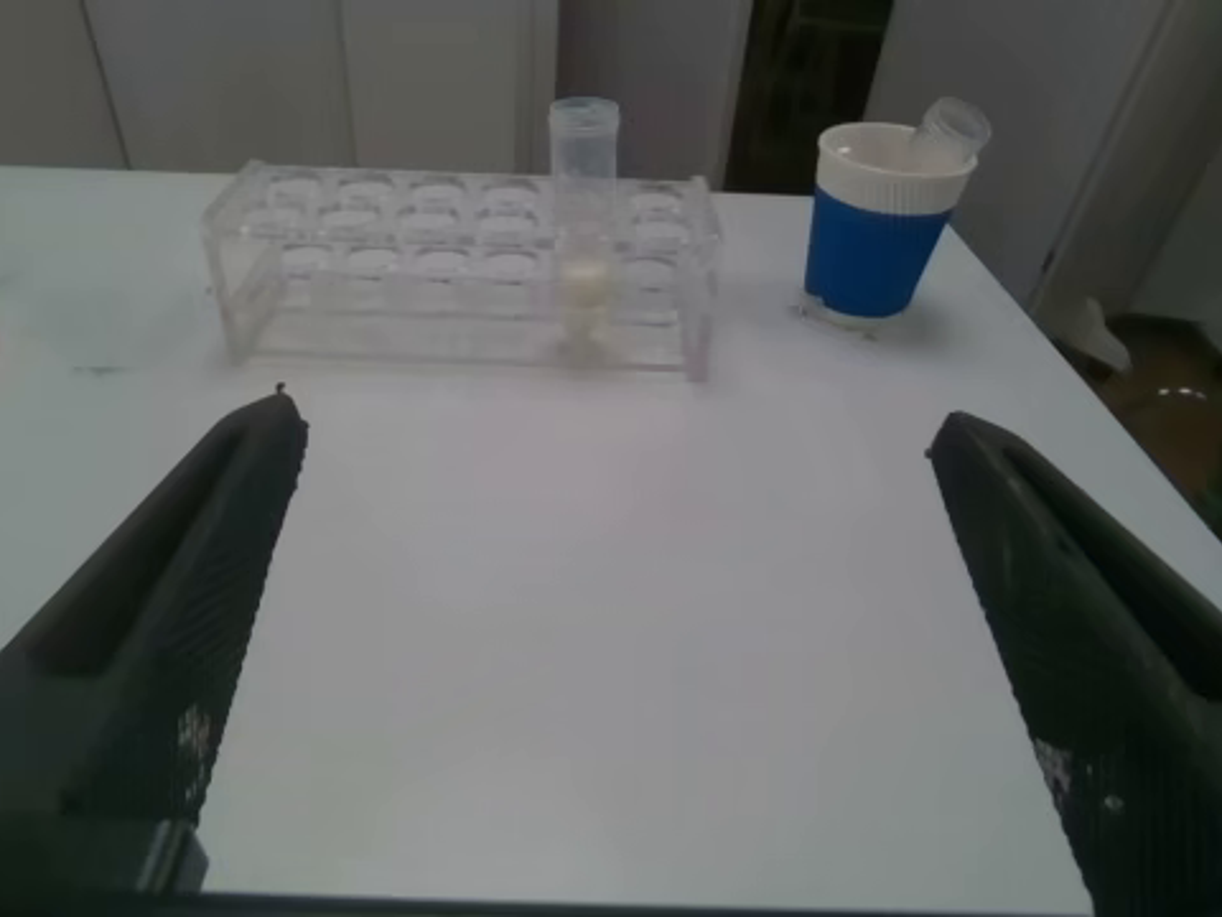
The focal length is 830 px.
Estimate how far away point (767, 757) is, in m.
0.256
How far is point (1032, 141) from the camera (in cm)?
140.3
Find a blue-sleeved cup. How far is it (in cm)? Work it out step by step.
Position in the image: (887, 189)
Edge pixels: (822, 314), (908, 129)
Size in the image = sqrt((908 - 822)**2 + (314 - 129)**2) = 204 px
Real size ~ 10.5 cm
Distance = focal length * real size / size in the image = 830 * 10.5 / 204 = 42.7 cm
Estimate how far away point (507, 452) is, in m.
0.367
